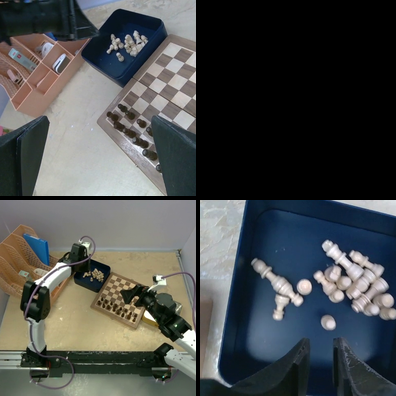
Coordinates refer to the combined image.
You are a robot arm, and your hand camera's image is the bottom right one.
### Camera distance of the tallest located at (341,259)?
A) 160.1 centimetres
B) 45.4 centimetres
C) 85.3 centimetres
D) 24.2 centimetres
D

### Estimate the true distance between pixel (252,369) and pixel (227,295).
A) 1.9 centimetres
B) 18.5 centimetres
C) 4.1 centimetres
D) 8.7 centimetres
D

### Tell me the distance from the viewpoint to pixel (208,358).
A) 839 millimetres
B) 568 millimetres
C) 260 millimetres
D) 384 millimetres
C

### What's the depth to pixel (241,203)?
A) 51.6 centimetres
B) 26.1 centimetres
B

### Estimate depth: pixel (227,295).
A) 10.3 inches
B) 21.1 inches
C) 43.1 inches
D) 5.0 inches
A

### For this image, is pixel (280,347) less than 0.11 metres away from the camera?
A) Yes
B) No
B

